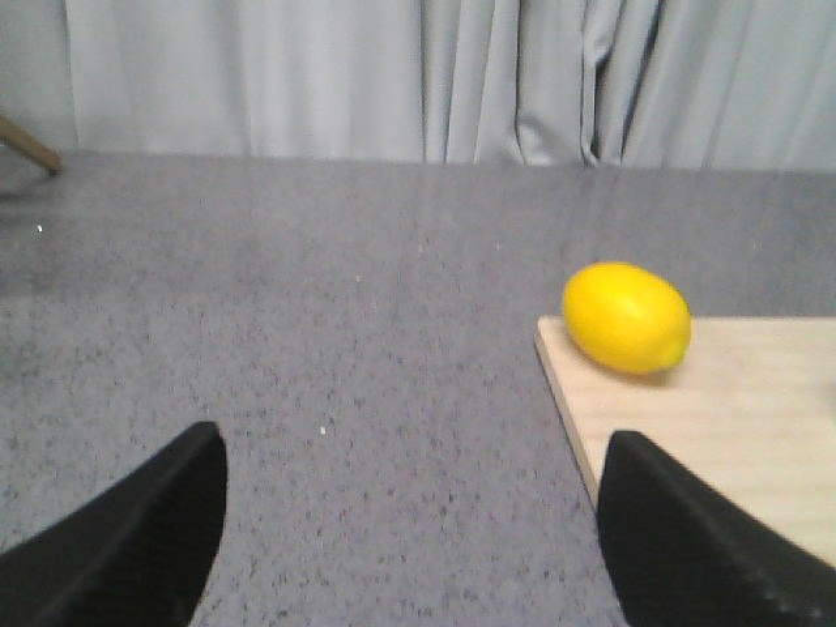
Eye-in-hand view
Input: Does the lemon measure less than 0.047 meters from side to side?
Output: No
